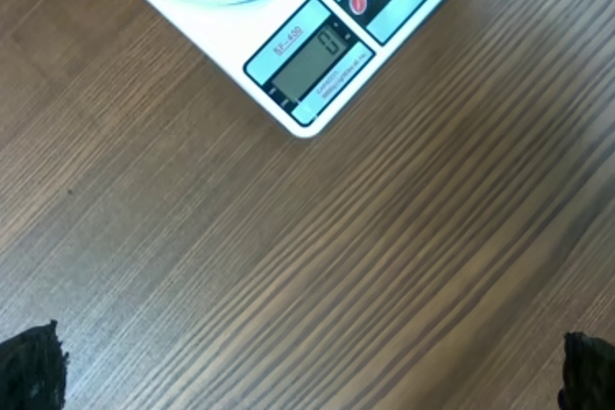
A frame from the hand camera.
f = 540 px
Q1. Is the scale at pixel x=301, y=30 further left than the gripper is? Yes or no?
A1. Yes.

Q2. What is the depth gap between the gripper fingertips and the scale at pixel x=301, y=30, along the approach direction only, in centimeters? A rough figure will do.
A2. About 27 centimeters.

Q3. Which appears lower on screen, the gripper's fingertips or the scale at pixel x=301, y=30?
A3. The gripper's fingertips.

